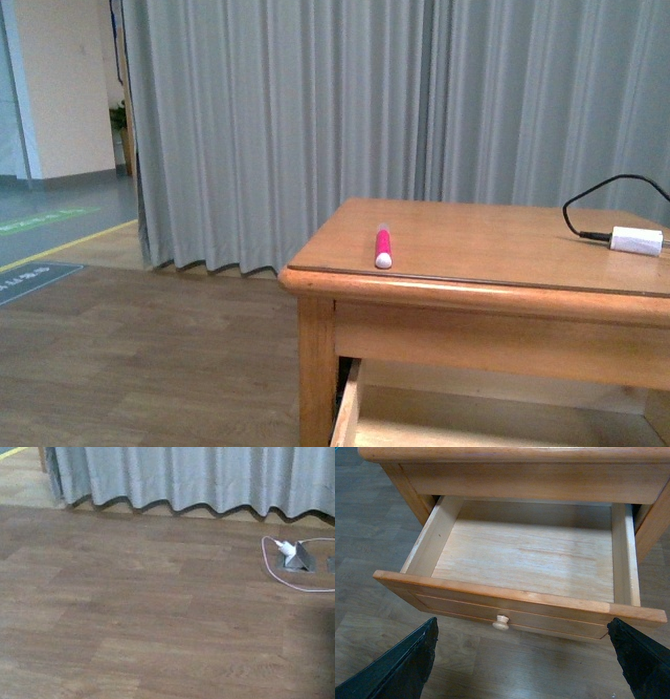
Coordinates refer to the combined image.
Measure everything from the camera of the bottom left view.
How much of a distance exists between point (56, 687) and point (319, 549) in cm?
97.0

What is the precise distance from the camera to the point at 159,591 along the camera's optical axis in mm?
1275

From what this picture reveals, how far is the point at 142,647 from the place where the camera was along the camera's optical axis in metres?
1.052

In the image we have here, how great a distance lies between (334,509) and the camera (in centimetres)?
166.2

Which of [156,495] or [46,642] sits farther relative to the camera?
[156,495]

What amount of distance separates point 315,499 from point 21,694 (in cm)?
121.8

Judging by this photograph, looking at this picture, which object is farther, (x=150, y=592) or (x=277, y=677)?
(x=150, y=592)

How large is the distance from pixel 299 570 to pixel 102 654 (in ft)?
2.178

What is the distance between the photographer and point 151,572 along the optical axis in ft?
4.508

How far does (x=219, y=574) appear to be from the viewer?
1351 mm

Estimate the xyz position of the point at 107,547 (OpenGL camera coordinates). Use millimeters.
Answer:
(-184, 79, -1534)

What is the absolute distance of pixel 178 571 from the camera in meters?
1.379

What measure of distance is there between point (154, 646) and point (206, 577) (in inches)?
14.13

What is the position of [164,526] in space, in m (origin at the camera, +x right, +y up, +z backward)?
(-0.005, 0.163, -1.692)

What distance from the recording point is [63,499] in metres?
1.871

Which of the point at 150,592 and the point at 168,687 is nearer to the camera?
the point at 168,687

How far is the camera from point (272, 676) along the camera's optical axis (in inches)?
37.00
